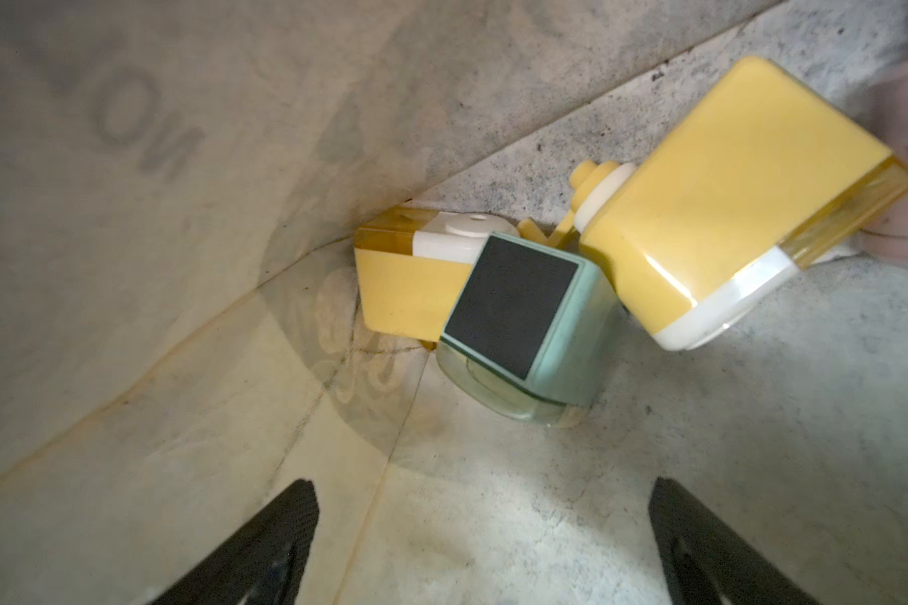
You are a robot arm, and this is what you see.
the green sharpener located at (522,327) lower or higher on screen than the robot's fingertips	higher
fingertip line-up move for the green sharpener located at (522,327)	right 1 in / up 1 in
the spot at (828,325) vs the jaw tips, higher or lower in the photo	higher
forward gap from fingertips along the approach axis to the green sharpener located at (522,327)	2 in
